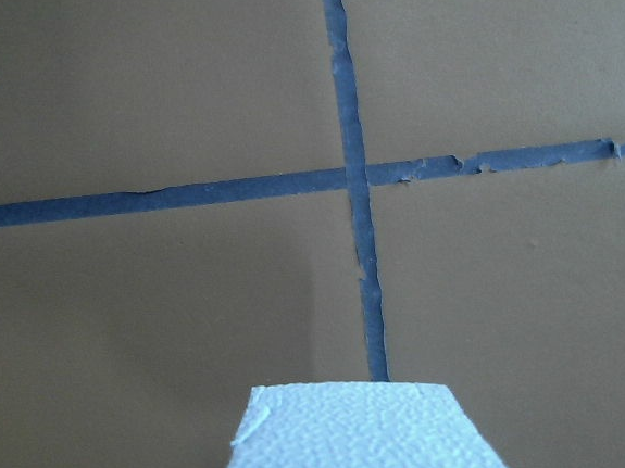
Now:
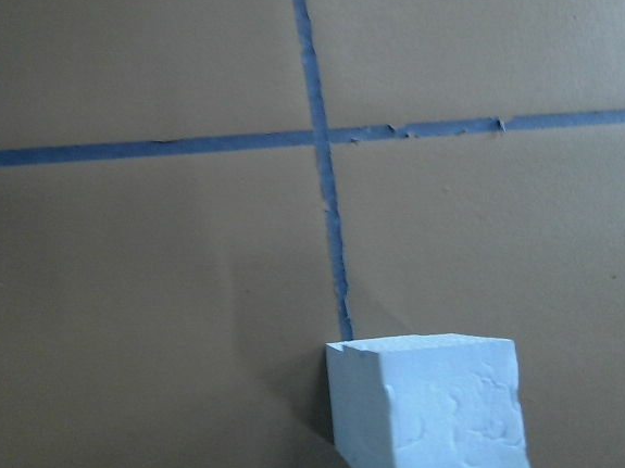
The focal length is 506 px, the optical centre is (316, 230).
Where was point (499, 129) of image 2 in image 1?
[612, 156]
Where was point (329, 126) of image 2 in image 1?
[368, 161]
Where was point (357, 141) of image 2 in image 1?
[406, 181]
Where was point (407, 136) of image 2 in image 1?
[478, 171]
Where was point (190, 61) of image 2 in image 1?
[176, 77]
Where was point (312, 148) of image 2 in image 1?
[344, 193]
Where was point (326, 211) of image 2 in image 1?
[362, 279]
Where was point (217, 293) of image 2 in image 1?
[218, 393]
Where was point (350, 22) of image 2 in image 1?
[399, 8]
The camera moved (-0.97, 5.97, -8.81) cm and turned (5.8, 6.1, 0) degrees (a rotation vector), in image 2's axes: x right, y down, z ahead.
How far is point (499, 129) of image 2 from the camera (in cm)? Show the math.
In image 1: (612, 156)
Lens distortion: small
Corrected for the turn = (612, 156) rotated by (-5.8, -6.1, 0) degrees = (541, 210)
Parallax in y = 210 - 129 = 81 px
Pixels from centre = 210 - 230 = -20 px
Depth = (focal length · move down - pixels from centre · move ahead) / parallax = (506 · 5.97 - (-20) · (-8.81)) / 81 = (3020.82 - 176.2) / 81 = 2844.62 / 81 = 35.1 cm
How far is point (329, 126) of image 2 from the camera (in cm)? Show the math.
In image 1: (368, 161)
Lens distortion: small
Corrected for the turn = (368, 161) rotated by (-5.8, -6.1, 0) degrees = (314, 213)
Parallax in y = 213 - 126 = 87 px
Pixels from centre = 213 - 230 = -17 px
Depth = (focal length · move down - pixels from centre · move ahead) / parallax = (506 · 5.97 - (-17) · (-8.81)) / 87 = (3020.82 - 149.77) / 87 = 2871.05 / 87 = 33.0 cm
